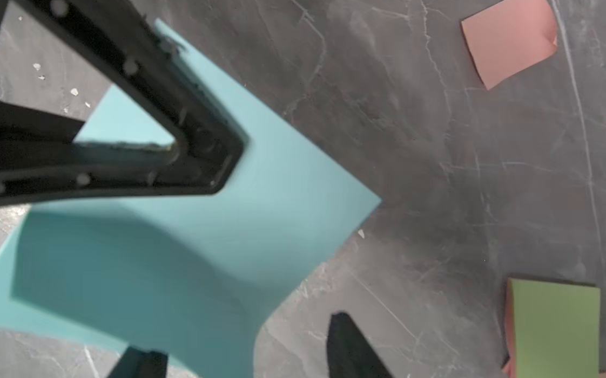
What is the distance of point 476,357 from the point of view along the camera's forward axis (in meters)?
0.310

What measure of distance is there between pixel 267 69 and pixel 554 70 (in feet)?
0.731

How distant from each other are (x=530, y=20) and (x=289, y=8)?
185 mm

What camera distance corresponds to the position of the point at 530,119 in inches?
12.01

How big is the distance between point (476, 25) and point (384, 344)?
0.740ft

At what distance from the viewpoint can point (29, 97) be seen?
0.199 m

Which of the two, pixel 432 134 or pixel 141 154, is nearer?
pixel 141 154

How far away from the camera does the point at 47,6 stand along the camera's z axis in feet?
0.171

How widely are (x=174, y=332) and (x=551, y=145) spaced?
315 millimetres

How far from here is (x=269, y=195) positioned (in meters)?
0.094

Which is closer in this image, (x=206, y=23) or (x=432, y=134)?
(x=206, y=23)

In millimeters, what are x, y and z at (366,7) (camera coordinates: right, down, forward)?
(45, -122, 259)

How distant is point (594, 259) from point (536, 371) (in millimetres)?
92

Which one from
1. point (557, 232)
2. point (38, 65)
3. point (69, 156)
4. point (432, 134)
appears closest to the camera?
point (69, 156)

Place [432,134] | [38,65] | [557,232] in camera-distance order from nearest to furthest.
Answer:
[38,65]
[432,134]
[557,232]

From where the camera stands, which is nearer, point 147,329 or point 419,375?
point 147,329

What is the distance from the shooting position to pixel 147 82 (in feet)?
0.222

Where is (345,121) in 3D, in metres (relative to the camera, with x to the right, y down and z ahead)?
(0.029, -0.046, 0.263)

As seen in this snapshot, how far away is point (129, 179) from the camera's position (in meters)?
0.076

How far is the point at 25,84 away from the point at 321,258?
0.216 meters

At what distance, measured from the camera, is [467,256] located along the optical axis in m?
0.300

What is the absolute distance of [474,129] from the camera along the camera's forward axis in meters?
0.292

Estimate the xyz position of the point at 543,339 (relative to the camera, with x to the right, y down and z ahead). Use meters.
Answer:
(0.168, 0.097, 0.319)
